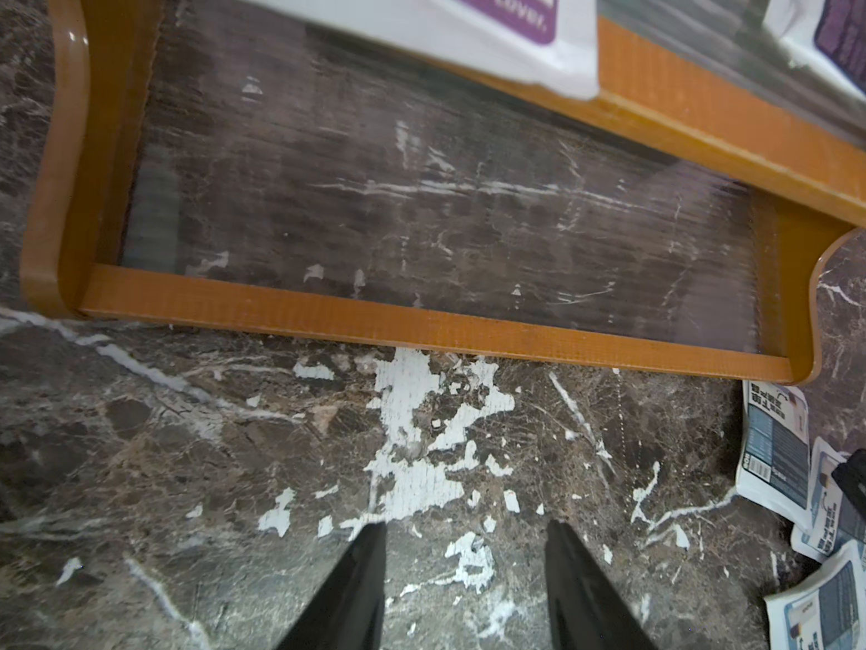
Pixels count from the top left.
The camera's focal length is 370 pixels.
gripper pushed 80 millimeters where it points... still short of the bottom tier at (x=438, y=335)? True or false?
True
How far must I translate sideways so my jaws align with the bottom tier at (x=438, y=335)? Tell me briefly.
Probably 16 millimeters to the left.
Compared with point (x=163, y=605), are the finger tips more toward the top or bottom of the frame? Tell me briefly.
The finger tips are closer to the top edge than point (x=163, y=605).
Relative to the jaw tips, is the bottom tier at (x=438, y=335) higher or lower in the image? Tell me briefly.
In the image, the bottom tier at (x=438, y=335) appears higher than the jaw tips.
